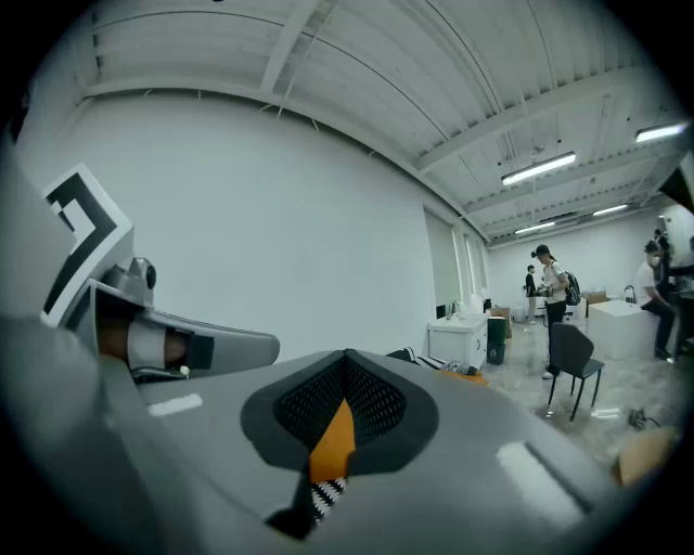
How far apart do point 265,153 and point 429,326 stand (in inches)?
88.22

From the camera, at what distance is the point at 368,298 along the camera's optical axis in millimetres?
1285

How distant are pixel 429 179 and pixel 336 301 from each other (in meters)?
2.130

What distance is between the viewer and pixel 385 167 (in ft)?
5.745

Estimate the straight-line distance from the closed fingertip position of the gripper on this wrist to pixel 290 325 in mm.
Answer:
929

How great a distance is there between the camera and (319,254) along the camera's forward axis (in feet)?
3.658

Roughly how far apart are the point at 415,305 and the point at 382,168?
1.597 metres

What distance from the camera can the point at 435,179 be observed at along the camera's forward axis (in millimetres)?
2123

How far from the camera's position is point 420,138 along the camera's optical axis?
1.452m

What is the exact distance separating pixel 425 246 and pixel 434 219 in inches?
40.28

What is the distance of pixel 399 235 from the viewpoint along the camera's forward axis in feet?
5.386

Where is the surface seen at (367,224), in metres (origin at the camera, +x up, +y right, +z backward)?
(0.435, 0.175, -1.408)

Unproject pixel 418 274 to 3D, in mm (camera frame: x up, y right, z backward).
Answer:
(-10, 778, -1713)

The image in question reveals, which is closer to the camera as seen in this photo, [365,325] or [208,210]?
[208,210]

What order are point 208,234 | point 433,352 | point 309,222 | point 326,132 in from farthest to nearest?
point 433,352
point 326,132
point 309,222
point 208,234

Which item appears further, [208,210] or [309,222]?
[309,222]

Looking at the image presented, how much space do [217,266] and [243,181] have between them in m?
0.578

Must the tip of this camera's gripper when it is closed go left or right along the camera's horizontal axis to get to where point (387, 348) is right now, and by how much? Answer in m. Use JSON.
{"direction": "right", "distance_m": 0.356}

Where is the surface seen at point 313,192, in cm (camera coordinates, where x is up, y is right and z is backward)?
(62.6, -25.6, -116.5)

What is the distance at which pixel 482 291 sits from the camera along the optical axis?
3.235m

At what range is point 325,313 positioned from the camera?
107.2 cm

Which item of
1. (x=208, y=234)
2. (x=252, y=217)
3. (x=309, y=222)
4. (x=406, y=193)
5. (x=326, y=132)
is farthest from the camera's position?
(x=406, y=193)

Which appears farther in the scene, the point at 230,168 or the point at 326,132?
the point at 326,132

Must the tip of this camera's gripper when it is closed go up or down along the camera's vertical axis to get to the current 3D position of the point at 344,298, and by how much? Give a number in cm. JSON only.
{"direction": "down", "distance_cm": 12.6}

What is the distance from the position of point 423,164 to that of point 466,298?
248.4 cm

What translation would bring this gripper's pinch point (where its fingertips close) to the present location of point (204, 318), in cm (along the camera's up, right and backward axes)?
(-18.1, -74.8, -57.9)

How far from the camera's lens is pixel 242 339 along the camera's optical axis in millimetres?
102
